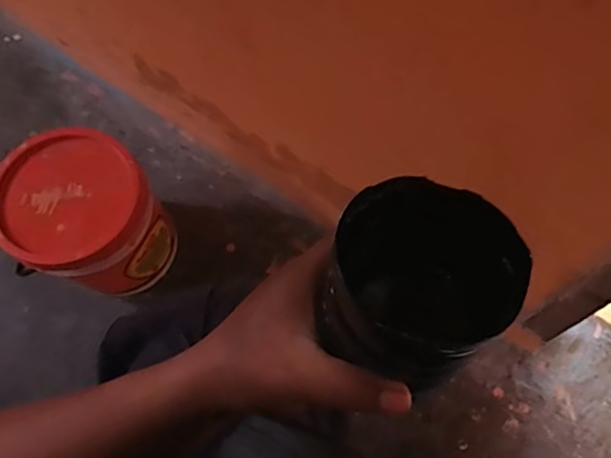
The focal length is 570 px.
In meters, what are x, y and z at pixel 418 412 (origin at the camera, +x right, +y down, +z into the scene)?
(0.169, 0.275, 0.820)

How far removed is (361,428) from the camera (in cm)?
80.5

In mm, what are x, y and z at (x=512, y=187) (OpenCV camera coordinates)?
(185, -37, 495)

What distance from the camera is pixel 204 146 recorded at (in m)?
1.027

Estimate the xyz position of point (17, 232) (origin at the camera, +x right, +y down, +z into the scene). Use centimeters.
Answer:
(-36.5, 0.8, 78.6)

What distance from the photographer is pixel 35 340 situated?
95.1 centimetres

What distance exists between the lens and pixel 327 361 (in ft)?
0.953

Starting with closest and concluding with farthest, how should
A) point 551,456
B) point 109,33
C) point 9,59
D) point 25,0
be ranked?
point 551,456, point 109,33, point 25,0, point 9,59

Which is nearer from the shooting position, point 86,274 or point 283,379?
point 283,379

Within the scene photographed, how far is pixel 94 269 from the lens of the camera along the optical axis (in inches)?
31.75

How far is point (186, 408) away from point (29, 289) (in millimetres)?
709

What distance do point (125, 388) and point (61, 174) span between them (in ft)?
1.802

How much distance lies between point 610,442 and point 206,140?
79.5 centimetres

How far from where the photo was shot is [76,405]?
1.135 feet

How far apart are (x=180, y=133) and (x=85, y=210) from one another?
279mm

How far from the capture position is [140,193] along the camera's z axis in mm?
783

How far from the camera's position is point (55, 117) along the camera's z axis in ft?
3.647

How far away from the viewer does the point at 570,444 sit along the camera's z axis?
0.781 meters

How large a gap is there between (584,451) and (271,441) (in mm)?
691

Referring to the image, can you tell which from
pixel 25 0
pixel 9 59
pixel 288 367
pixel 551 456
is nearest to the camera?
pixel 288 367

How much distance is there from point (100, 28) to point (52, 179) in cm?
24.7

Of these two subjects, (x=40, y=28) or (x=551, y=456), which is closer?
(x=551, y=456)

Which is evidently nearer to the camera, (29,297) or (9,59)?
(29,297)
